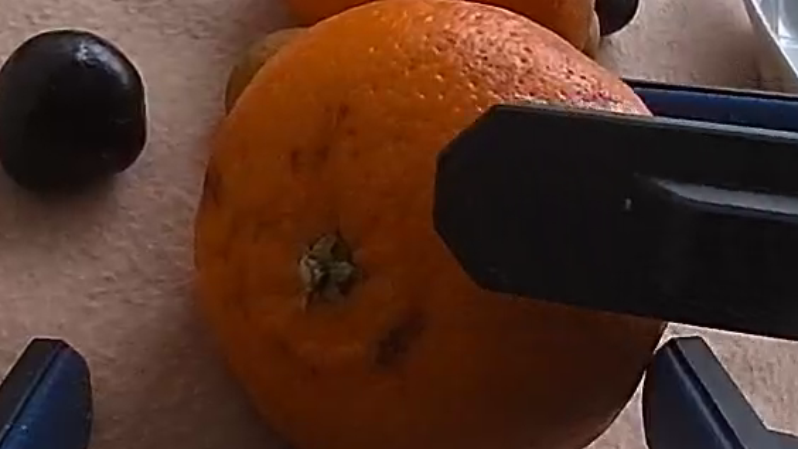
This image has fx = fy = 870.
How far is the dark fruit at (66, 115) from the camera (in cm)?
14.2
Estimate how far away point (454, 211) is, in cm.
8.9
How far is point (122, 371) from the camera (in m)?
0.125
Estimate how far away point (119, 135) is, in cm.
14.0
